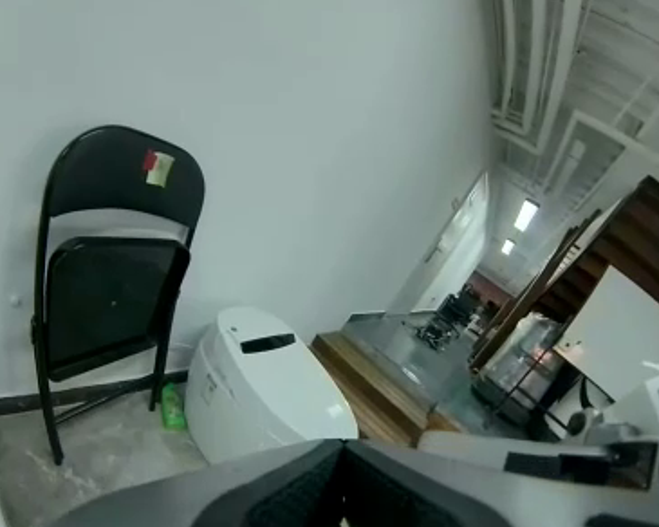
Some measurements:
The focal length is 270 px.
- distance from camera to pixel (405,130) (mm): 1450
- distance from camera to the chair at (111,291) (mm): 641
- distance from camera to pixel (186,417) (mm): 966
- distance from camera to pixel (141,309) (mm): 794
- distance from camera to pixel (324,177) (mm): 1214
